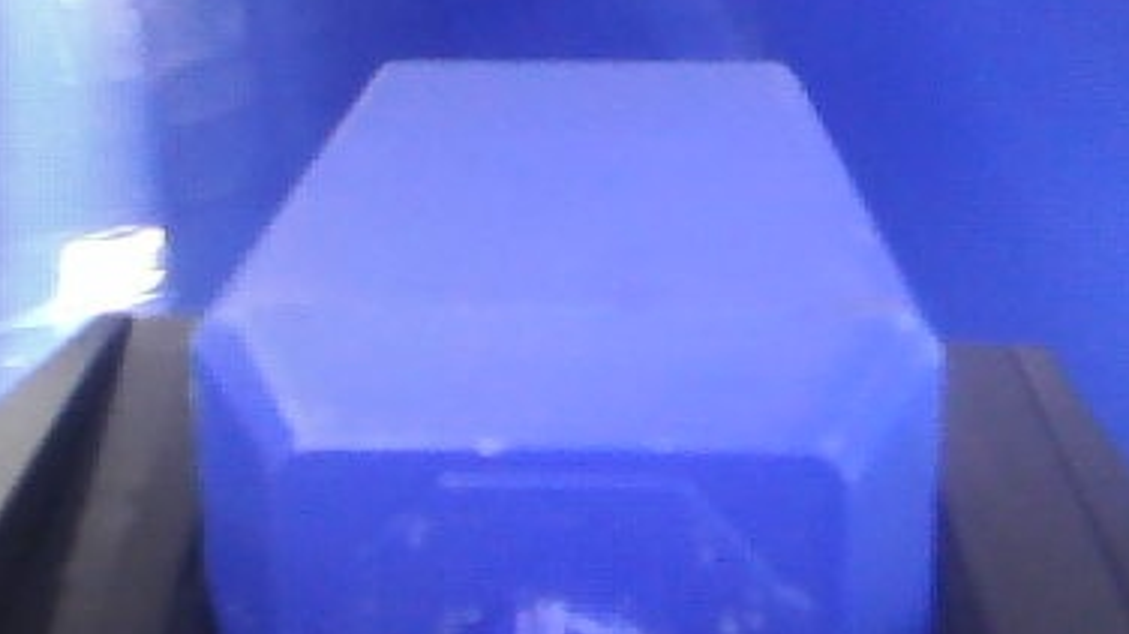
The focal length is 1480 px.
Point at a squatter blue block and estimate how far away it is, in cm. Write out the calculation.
Location: (569, 371)
Opposite edges: (205, 480), (932, 480)
Apparent size = 932 − 205 = 727 px
True size ≈ 4.1 cm
Distance from the camera = focal length × true size ÷ apparent size = 1480 × 4.1 ÷ 727 = 8.3 cm
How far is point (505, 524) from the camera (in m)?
0.077
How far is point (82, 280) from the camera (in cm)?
42.3
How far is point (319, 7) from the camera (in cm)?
49.7
